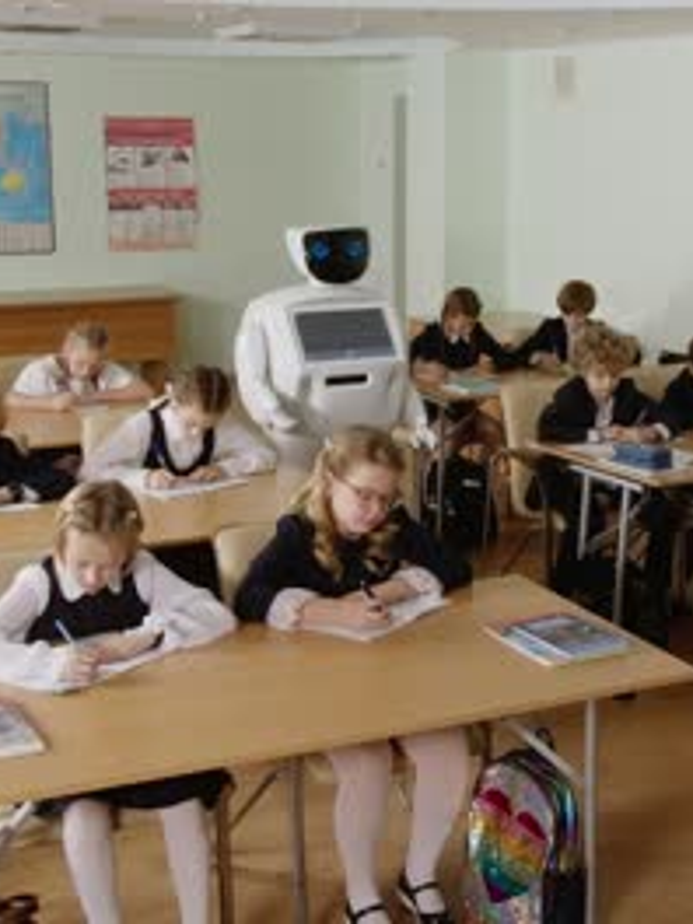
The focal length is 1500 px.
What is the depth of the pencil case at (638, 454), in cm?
506.2
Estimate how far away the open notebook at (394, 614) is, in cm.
332.0
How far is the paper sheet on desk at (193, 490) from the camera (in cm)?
450.2
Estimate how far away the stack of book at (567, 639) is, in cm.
316.0
